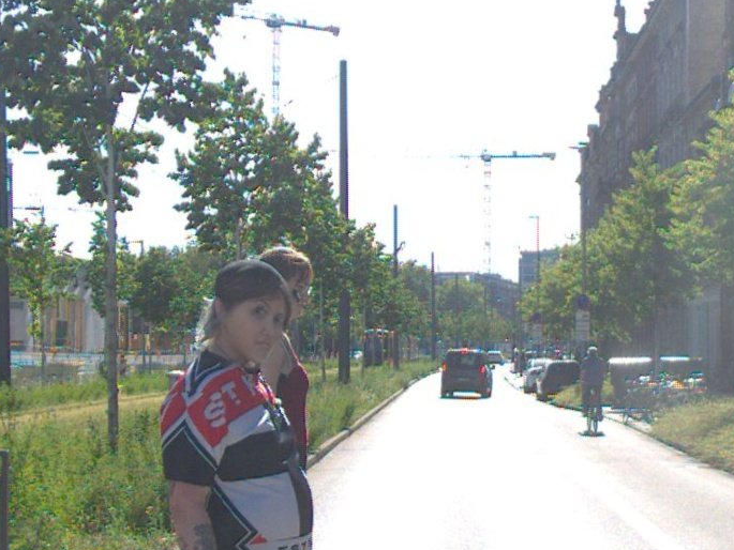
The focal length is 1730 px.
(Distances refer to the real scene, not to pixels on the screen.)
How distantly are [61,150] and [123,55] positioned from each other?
1760 mm

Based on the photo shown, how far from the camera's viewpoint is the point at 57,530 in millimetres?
12347

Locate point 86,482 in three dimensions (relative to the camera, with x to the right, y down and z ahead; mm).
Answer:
(-2123, 1505, 13249)

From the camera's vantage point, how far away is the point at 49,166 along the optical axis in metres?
17.0

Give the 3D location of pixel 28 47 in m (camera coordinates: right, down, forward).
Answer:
(-3.06, -1.96, 16.04)

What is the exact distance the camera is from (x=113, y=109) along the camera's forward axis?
1645 centimetres

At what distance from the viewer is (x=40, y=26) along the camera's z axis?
15.7 meters

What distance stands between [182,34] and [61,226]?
41937mm

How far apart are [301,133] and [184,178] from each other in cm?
194

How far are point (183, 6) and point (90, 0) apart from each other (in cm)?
84

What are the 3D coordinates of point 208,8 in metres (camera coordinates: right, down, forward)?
(-1.51, -2.44, 16.87)

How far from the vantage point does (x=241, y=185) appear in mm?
25938

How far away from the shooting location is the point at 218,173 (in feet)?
85.7

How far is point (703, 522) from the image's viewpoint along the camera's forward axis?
17.0 metres

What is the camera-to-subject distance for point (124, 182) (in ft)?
55.9

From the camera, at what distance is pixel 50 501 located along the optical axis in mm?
13010

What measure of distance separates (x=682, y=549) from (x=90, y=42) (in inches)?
275
